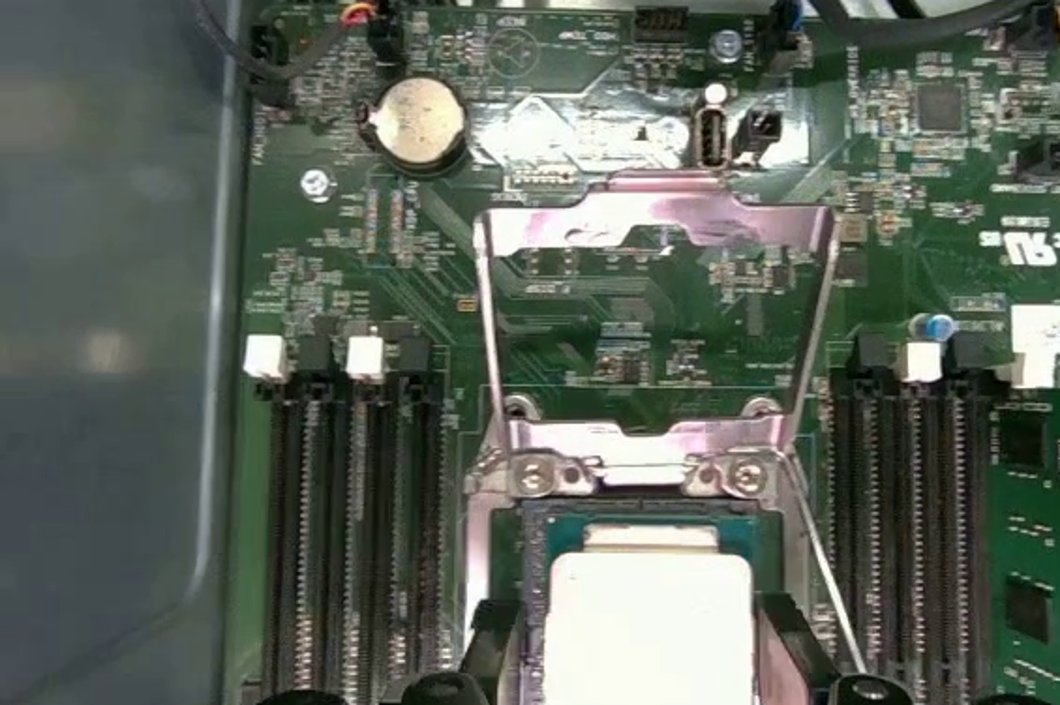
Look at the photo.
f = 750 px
Question: If a strip of tape covers one side edge of the picture far enough to hide the silver bracket but not the coin battery at pixel <419, 122>, which edge is it on: right or left?
Answer: right

Question: In a mirror-image copy of the picture, is the coin battery at pixel <419, 122> farther right than the silver bracket?
Answer: yes

